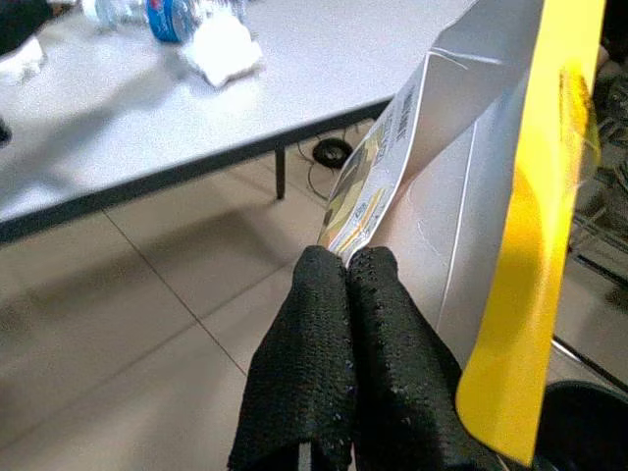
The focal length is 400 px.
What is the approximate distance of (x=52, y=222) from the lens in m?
0.215

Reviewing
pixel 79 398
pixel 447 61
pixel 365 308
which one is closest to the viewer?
pixel 365 308

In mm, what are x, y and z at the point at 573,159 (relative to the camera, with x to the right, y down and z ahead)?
(44, -12, 67)

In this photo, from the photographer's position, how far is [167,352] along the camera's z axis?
894mm

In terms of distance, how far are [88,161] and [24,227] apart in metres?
0.054

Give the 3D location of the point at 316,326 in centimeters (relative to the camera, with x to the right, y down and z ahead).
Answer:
(0.0, 1.5, 6.3)

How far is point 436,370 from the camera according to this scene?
0.061 metres

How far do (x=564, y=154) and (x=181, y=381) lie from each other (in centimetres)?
91.8

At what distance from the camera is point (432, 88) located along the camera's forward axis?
0.380 feet

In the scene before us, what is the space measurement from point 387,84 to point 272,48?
0.405ft

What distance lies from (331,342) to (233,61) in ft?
1.127

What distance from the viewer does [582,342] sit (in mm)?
985

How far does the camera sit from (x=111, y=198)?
228 mm

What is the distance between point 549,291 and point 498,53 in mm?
66

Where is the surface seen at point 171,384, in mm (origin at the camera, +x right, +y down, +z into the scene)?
(-309, 327, 849)

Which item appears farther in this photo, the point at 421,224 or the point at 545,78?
the point at 421,224

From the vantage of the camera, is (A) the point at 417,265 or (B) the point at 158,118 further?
(B) the point at 158,118

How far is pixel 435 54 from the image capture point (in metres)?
0.111

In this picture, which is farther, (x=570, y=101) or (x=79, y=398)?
(x=79, y=398)

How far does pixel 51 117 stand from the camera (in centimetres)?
27.1

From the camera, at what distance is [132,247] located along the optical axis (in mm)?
1094

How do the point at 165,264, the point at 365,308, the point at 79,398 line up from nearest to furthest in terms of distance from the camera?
the point at 365,308
the point at 79,398
the point at 165,264

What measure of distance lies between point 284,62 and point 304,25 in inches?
4.39
